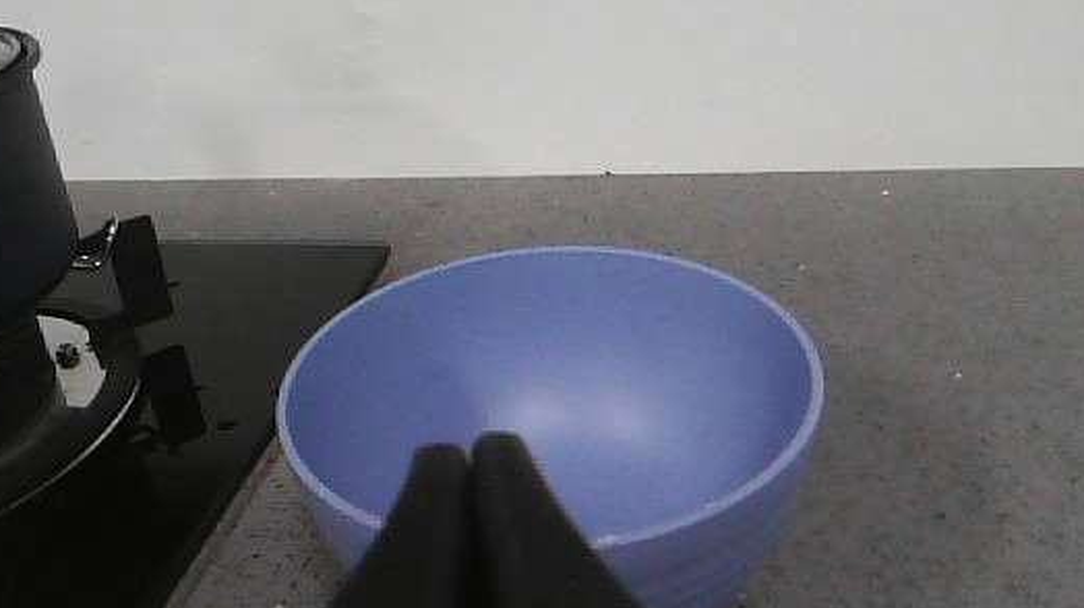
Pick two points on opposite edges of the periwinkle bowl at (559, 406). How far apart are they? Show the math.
Actual size ≈ 14.4 cm
Edge pixels: (288, 369), (805, 471)
Size in the image = √((805 - 288)² + (471 - 369)²) = 527 px
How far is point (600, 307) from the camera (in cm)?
34.1
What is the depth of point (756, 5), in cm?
53.6
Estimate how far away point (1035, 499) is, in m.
0.320
